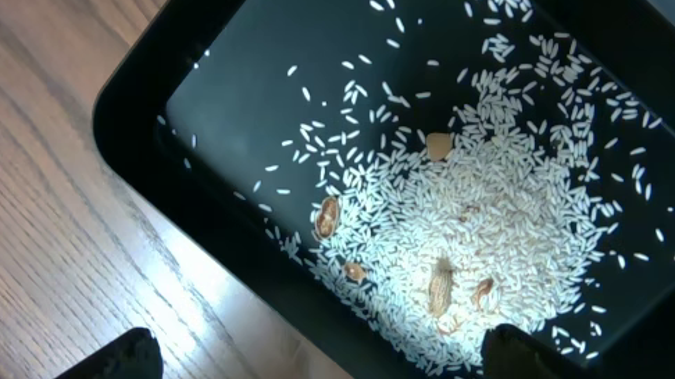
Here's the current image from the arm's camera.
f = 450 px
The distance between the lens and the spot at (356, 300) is 23.2 cm.
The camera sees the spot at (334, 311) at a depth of 22.9 cm.
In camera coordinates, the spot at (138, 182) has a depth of 19.1 cm.
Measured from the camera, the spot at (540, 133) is 21.6 cm away.
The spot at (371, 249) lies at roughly 22.7 cm from the camera.
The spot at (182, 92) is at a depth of 22.0 cm.
